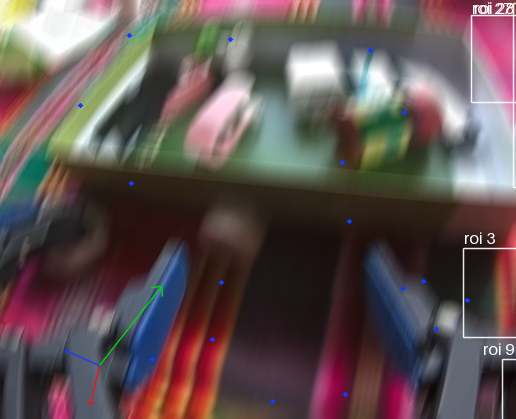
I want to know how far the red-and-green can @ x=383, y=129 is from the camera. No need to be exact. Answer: 6 inches.
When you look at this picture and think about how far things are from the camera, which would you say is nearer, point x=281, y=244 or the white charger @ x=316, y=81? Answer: Point x=281, y=244.
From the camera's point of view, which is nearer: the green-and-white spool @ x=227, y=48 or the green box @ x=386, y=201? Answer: The green box.
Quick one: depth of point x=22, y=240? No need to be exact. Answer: 4 inches.
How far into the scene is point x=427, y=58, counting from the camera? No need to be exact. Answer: 8 inches.
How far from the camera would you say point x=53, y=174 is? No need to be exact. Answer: 8 inches.
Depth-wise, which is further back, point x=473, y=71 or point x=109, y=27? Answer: Point x=109, y=27.
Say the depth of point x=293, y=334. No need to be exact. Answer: 5 inches.
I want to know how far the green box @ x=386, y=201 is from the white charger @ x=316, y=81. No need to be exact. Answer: 4 inches.
